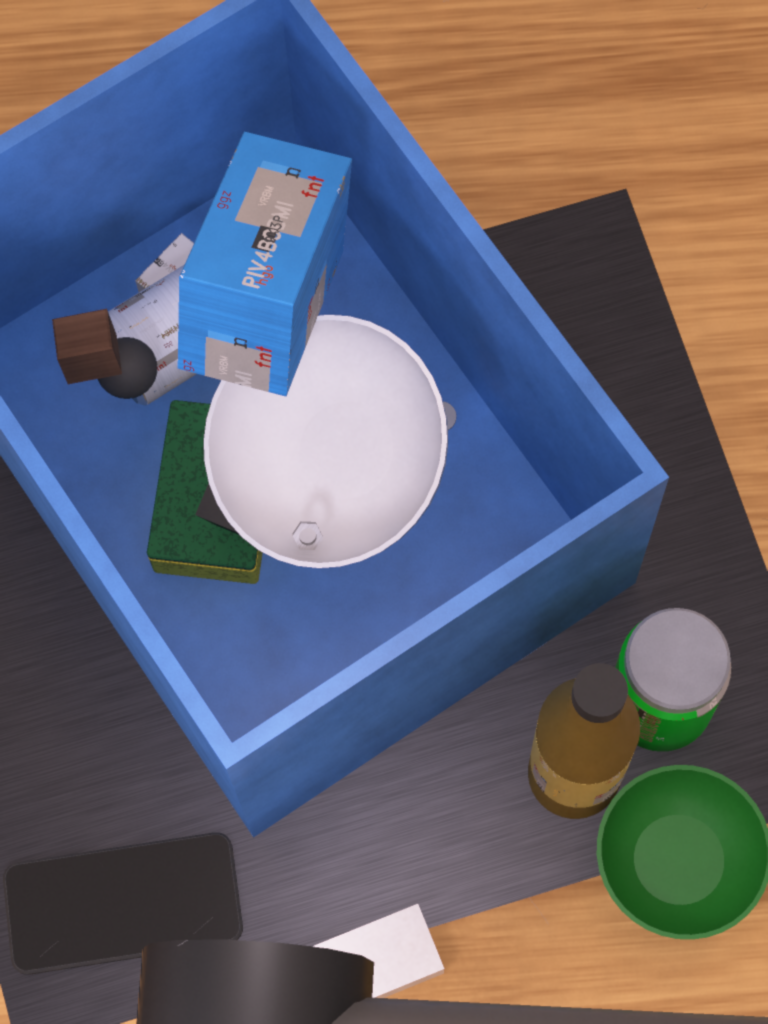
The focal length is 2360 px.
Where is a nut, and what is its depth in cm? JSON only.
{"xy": [311, 544], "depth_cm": 143.1}
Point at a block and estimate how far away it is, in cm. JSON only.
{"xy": [86, 346], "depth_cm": 146.0}
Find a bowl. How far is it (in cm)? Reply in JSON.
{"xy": [683, 852], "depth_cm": 149.3}
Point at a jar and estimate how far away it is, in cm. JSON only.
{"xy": [674, 676], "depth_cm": 141.2}
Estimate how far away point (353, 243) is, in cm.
162.5
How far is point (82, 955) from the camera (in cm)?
147.5
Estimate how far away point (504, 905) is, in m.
1.489
